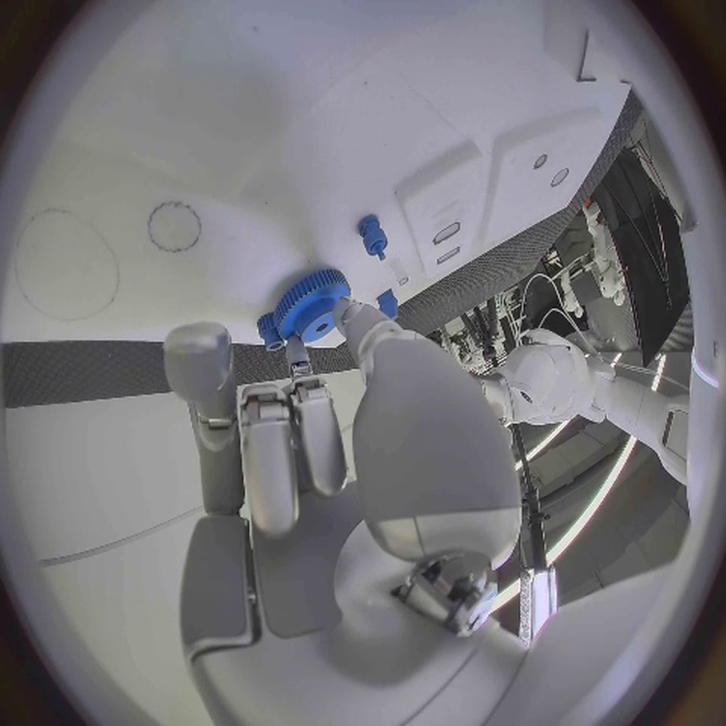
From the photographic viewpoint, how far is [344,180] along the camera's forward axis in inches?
3.24

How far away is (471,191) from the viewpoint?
104 millimetres

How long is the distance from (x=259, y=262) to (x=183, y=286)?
45 mm

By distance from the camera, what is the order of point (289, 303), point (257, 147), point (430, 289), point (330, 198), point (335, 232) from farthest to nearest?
point (430, 289)
point (289, 303)
point (335, 232)
point (330, 198)
point (257, 147)

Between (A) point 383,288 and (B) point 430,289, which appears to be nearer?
(A) point 383,288

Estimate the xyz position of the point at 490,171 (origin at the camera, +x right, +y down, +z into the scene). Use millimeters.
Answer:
(88, -101, 94)

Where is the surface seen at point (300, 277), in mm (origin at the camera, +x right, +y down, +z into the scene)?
(-39, -49, 136)

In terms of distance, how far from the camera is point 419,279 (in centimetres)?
22.1

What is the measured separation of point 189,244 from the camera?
0.226ft

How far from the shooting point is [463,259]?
20.5cm

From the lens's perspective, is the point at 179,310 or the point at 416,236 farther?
the point at 416,236

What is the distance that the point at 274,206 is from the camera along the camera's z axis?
0.257ft

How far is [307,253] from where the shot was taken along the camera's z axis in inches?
4.61

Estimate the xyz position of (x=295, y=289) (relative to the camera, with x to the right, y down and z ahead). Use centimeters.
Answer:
(-4.2, -4.1, 13.5)

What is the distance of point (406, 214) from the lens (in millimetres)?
111

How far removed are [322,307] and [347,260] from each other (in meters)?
0.033

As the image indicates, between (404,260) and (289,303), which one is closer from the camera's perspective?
(289,303)

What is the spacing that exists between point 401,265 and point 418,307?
0.174m

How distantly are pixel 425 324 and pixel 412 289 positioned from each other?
0.831 ft

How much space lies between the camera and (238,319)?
14.3cm

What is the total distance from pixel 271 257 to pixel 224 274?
2.8 cm

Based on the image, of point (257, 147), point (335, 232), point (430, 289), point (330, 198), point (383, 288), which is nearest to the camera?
point (257, 147)
